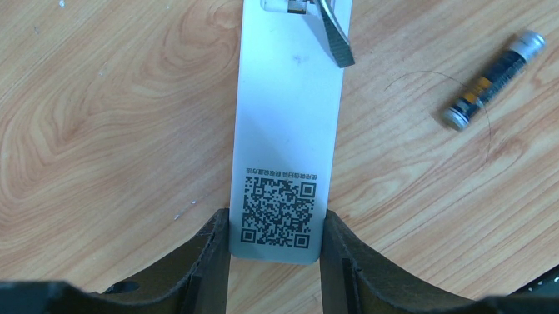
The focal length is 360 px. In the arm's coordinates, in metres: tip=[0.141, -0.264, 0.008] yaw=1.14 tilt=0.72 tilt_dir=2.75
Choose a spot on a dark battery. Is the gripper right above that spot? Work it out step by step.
Dark battery: pixel (524, 48)
Where the gripper would land: (276, 217)
Gap right in the picture ≈ 0.093 m
Gap up in the picture ≈ 0.068 m
Picture right, in the arm's axes = (cos(yaw), sin(yaw)) = (cos(1.14), sin(1.14)) = (0.418, 0.909)
Picture up, in the arm's axes = (-sin(yaw), cos(yaw)) = (-0.909, 0.418)
Move = gap right × picture right + gap up × picture up = 0.093 × (0.418, 0.909) + 0.068 × (-0.909, 0.418) = (-0.023, 0.113) m
Target = tip + move = (0.141, -0.264) + (-0.023, 0.113) = (0.118, -0.151) m
Length of the move = √((-0.023)² + 0.113²) = 0.115 m
Lined up (within 0.02 m)? 0.115 ≥ 0.02, so no
